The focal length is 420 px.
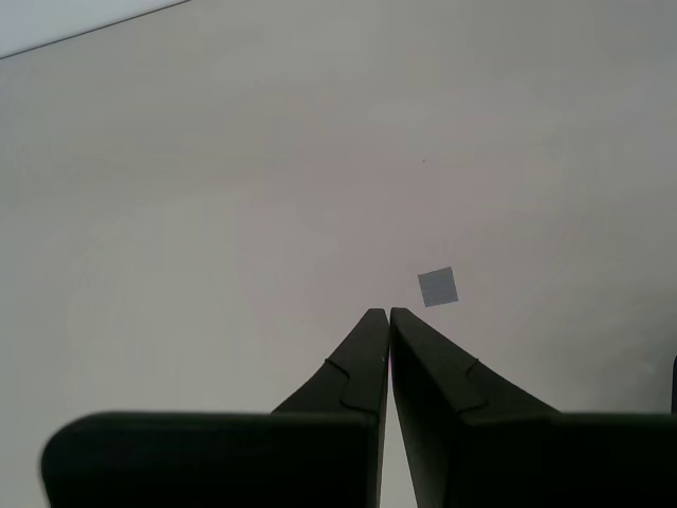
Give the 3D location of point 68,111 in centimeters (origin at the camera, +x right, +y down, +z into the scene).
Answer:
(-24.7, -13.0, 36.4)

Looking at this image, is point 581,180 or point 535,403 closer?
point 535,403

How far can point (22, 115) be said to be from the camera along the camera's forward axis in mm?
369

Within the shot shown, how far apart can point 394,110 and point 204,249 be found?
0.598 feet

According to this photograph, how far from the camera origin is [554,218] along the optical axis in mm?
285

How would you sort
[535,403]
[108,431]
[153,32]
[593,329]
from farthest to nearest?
1. [153,32]
2. [593,329]
3. [535,403]
4. [108,431]

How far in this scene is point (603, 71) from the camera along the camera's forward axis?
0.287m

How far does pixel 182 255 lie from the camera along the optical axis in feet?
1.094

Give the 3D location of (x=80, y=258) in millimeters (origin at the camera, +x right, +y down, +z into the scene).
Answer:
(-225, 1, 348)

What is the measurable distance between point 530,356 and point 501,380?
242 mm

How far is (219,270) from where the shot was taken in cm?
32.7

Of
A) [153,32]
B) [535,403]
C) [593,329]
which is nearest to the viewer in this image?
[535,403]

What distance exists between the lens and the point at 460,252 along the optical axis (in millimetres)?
294

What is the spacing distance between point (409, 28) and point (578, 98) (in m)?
0.133

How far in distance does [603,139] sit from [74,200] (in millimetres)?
419

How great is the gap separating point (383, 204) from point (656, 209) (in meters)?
0.183

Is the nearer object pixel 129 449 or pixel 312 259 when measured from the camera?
pixel 129 449

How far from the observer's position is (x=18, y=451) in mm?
335

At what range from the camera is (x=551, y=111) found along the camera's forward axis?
0.291 metres

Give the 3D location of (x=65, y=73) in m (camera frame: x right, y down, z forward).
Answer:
(-0.253, -0.165, 0.369)

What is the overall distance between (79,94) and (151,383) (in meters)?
0.260

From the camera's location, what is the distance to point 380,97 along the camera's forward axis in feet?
1.031

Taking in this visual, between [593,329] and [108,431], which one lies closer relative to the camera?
[108,431]
